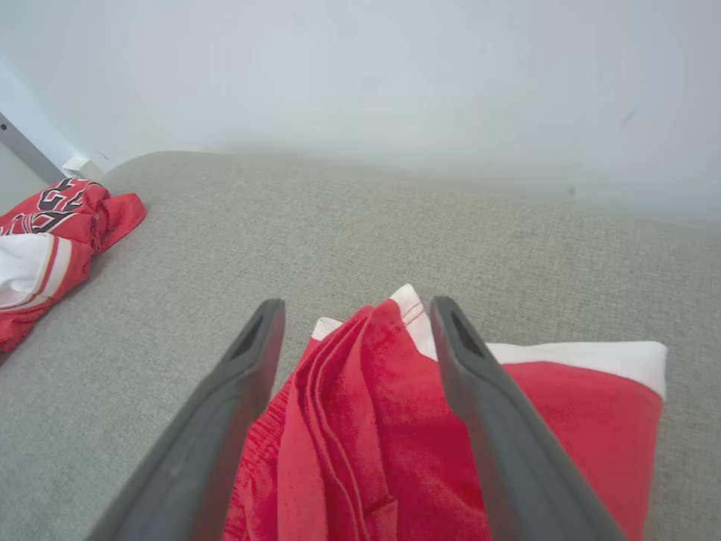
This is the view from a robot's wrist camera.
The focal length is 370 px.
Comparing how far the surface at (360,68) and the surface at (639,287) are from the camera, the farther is the surface at (360,68).
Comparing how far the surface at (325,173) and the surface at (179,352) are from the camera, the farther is the surface at (325,173).
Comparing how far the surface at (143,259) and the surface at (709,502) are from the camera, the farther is the surface at (143,259).
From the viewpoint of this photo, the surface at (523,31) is 32 cm away.
